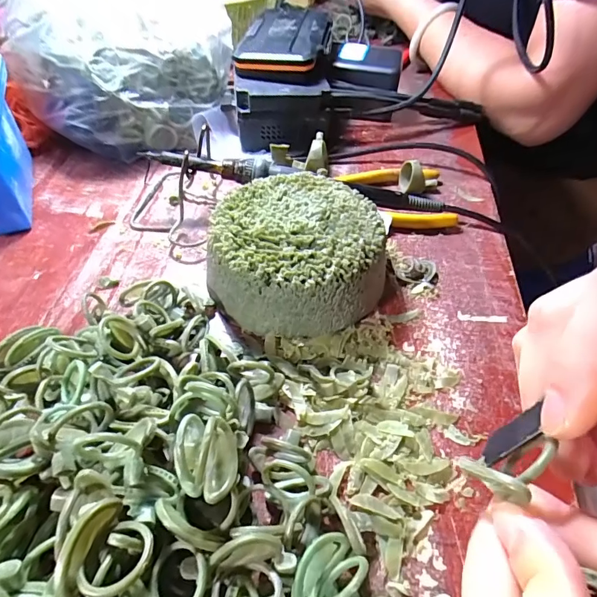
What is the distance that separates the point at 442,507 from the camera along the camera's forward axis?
17.6cm

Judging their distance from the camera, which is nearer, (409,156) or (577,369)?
(577,369)

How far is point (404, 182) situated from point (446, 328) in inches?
5.70

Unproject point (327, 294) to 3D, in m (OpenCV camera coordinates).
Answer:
(0.015, -0.002, 0.217)

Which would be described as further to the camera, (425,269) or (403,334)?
(425,269)

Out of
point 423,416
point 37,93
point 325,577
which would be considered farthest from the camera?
point 37,93

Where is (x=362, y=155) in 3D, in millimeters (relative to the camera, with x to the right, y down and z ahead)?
(56, -125, 362)

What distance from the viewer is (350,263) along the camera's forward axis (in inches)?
8.56

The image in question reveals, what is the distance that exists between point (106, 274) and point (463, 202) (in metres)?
0.27

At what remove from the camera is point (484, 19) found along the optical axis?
43.8 centimetres

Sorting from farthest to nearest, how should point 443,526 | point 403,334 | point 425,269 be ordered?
1. point 425,269
2. point 403,334
3. point 443,526

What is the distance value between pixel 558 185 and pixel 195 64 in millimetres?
502

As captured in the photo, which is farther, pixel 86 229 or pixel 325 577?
pixel 86 229

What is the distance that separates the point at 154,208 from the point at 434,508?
0.27 meters

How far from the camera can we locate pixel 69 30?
331 millimetres

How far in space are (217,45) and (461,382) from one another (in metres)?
0.34

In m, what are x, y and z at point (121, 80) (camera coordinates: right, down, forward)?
(-0.133, -0.164, 0.311)

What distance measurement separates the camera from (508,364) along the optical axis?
0.23m

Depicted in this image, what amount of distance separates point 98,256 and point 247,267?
0.13 metres

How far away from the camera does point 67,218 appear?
11.95 inches

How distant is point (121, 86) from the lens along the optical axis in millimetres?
309

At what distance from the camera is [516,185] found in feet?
1.86

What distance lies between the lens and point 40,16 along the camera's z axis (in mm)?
332
